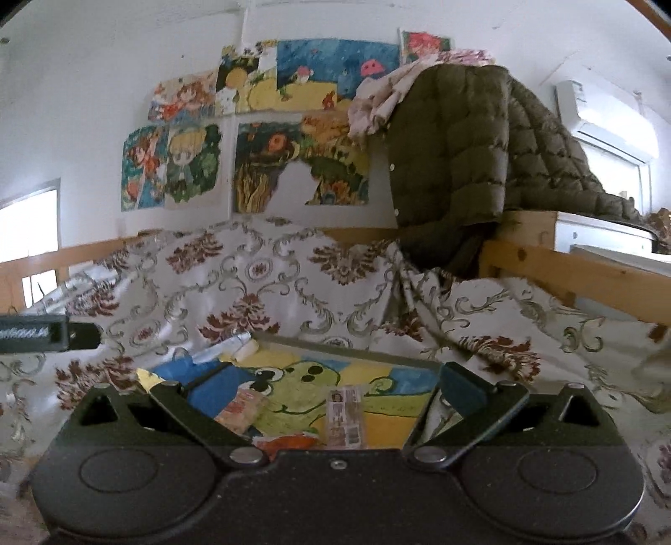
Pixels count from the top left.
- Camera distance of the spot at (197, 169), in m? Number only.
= 1.113
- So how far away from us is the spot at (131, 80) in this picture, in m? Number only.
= 0.983
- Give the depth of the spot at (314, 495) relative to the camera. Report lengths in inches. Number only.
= 1.8
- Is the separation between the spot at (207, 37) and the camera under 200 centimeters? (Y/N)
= Y
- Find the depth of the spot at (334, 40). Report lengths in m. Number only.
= 1.016
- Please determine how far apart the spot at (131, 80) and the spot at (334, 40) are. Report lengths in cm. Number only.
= 96.1
